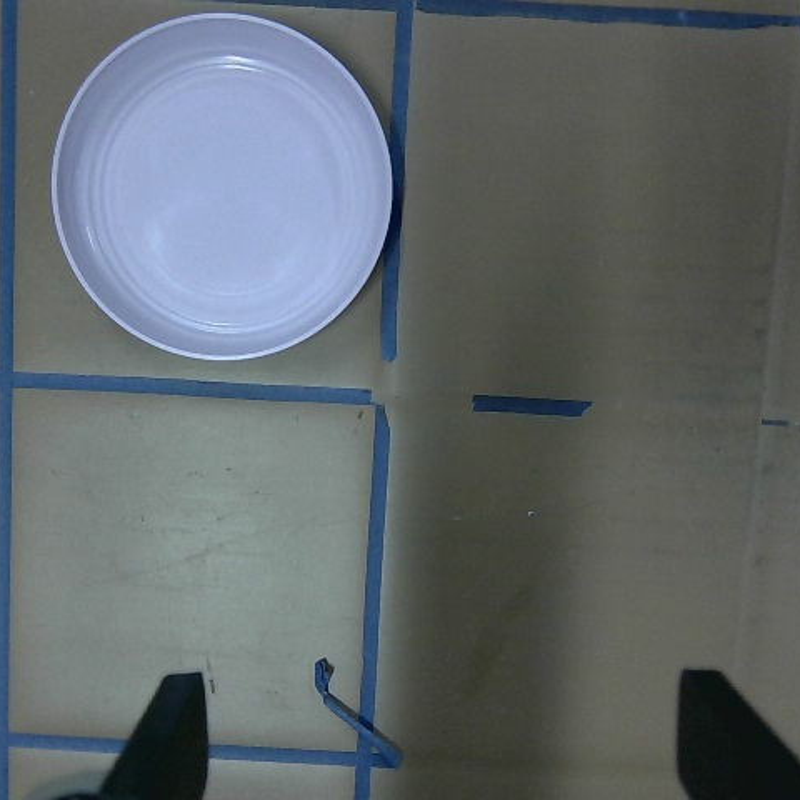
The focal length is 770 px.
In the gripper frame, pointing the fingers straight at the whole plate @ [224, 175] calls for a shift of 0.111 metres to the left and 0.162 metres up.
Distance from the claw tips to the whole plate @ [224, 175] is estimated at 0.382 metres.
